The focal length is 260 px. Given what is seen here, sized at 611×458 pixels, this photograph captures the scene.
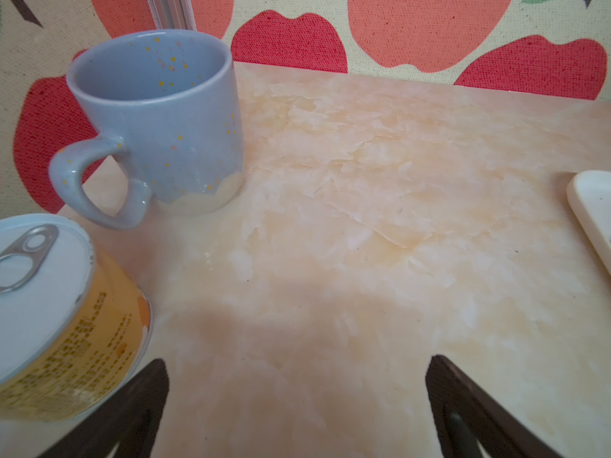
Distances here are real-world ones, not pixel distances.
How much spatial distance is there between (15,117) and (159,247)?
17.3cm

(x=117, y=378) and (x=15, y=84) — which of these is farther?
(x=15, y=84)

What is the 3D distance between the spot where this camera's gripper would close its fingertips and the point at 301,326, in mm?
62

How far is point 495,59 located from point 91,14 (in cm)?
48.7

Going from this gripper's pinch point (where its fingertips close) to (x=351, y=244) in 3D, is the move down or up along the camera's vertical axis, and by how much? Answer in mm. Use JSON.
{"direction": "up", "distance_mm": 38}

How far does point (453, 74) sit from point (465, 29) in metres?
0.05

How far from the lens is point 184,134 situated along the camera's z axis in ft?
0.46

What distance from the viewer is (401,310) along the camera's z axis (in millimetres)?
167

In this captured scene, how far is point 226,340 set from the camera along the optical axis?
15.0cm

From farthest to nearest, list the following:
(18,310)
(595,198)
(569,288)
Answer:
(595,198) > (569,288) > (18,310)

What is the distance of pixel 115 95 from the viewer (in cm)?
16.1

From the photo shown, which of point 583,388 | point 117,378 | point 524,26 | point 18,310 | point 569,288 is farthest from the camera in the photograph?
point 524,26

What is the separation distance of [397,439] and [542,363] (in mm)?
97

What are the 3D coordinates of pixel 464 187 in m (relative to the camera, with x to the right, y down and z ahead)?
(0.141, -0.034, 0.235)

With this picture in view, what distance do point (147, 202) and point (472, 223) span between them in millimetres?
240

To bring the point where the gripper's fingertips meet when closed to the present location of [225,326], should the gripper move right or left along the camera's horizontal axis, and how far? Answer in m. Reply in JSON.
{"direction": "left", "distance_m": 0.044}

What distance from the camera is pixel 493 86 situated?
37.1cm

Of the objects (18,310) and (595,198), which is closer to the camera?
(18,310)

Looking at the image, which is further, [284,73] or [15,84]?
[284,73]

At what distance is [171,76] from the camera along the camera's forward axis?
0.604ft

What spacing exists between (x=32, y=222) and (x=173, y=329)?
86 millimetres

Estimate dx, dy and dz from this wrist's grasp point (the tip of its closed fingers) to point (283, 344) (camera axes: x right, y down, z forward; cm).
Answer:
(-0.9, 1.5, 5.4)

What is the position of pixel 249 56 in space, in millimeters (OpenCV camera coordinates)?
(-86, -247, 384)

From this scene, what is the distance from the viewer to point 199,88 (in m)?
0.13

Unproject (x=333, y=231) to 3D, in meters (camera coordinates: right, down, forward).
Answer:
(0.021, 0.002, 0.199)

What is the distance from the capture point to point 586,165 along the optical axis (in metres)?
0.26

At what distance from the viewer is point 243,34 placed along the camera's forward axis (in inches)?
14.48
